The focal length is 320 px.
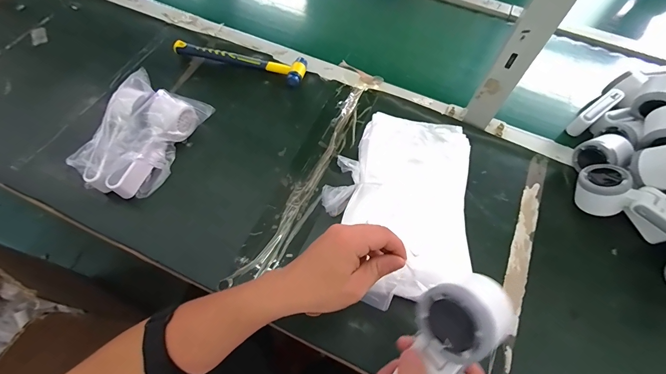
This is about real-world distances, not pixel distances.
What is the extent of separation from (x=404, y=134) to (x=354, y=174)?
90 millimetres

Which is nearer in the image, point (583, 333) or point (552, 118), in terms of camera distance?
point (583, 333)

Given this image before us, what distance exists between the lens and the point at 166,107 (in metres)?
0.480

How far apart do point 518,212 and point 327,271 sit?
34.1cm

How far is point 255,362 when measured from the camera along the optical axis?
0.541m

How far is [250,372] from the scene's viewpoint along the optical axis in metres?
0.530

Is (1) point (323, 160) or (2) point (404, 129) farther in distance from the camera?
(1) point (323, 160)

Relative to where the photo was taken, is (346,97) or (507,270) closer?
(507,270)

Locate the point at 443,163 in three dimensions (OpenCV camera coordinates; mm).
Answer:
(151, -33, 444)

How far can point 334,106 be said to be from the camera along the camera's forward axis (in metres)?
0.565

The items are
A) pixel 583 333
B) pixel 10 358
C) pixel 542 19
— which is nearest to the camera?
pixel 542 19

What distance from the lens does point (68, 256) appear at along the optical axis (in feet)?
3.937

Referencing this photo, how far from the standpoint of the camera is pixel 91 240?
1.232m

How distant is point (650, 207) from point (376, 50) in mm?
499

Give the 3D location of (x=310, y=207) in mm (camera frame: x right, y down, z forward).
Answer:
(-33, 30, 474)

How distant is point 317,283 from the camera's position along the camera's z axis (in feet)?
0.963

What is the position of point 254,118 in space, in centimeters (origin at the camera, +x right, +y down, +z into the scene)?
(-13.4, -11.8, 55.6)

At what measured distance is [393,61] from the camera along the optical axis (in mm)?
655

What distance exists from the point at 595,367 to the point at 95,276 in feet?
4.706

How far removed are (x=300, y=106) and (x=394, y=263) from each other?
34.9 cm

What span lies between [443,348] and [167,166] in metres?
0.431

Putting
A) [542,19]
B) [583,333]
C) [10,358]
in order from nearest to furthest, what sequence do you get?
[542,19] < [583,333] < [10,358]

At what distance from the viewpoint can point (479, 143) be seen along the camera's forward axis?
1.736 ft
